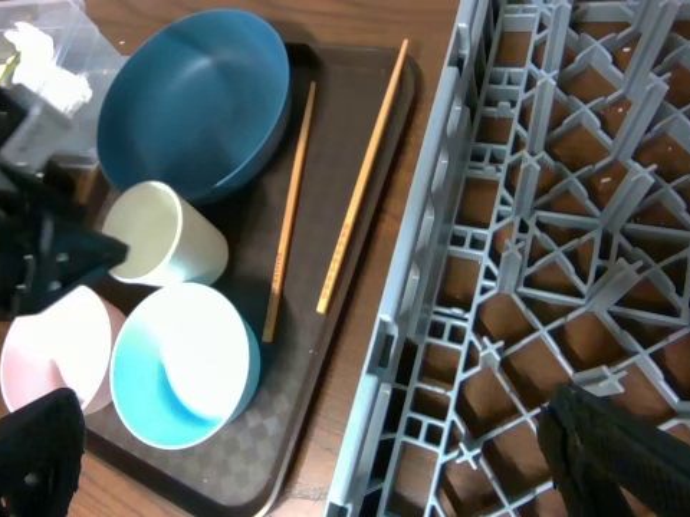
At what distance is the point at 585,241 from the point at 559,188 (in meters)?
0.04

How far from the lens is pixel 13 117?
0.25m

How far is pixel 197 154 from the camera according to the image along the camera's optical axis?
0.44m

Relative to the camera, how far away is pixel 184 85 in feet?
1.52

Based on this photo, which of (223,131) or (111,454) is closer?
(111,454)

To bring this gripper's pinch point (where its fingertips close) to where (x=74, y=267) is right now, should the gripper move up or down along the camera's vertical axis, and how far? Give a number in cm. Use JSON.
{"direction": "up", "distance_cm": 2.8}

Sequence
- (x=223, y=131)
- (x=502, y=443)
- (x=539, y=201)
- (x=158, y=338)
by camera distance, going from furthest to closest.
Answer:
1. (x=223, y=131)
2. (x=158, y=338)
3. (x=539, y=201)
4. (x=502, y=443)

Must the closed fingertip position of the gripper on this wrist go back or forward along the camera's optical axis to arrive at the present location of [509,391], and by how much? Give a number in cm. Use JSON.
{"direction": "forward", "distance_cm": 20.9}

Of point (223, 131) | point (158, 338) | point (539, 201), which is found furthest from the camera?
point (223, 131)

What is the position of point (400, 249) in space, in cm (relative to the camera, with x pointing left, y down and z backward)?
(-2.9, -0.5, -25.9)

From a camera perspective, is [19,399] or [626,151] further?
[19,399]

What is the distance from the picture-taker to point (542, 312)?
1.039ft

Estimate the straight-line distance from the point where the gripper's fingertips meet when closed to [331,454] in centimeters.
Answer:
25.8

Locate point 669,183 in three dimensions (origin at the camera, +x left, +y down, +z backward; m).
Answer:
(-0.210, -0.049, -0.321)

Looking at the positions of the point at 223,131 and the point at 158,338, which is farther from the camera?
the point at 223,131

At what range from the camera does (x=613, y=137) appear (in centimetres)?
33.8

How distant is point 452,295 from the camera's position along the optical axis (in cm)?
33.7

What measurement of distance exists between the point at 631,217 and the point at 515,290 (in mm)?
87

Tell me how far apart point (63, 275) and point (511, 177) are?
31.6 centimetres

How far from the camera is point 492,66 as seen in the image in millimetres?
372

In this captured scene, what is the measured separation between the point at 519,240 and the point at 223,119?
29.1cm

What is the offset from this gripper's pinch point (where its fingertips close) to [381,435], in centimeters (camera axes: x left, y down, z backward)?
(-3.1, 7.9, -20.7)

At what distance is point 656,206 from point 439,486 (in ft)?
0.74

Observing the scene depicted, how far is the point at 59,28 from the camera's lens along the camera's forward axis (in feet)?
1.49

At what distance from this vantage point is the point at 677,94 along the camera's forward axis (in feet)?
1.10

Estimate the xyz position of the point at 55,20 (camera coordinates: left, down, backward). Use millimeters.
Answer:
(294, -242, -445)

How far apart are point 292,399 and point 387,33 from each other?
1.080 ft
